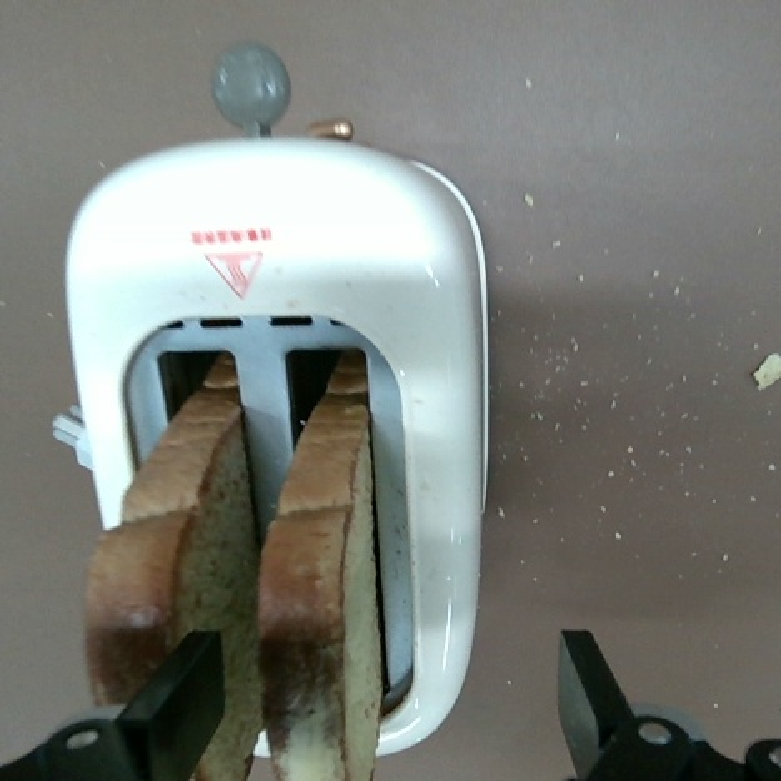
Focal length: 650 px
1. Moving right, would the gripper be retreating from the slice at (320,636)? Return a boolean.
true
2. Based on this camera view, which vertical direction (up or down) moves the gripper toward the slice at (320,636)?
up
